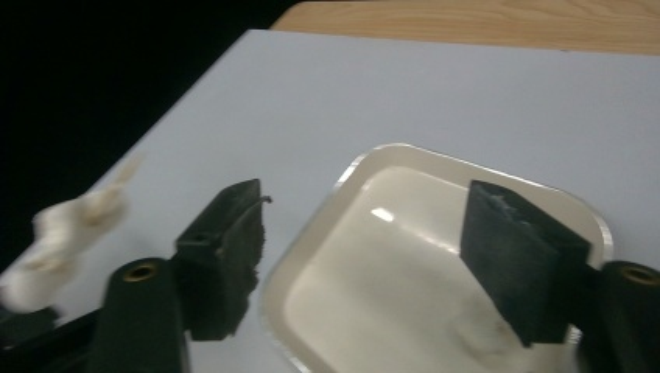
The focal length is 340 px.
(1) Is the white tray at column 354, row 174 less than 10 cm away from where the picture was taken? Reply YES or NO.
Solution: NO
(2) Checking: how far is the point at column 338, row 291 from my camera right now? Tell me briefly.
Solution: 21.0 cm from the camera.
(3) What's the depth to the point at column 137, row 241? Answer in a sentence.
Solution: Its depth is about 31.9 cm.
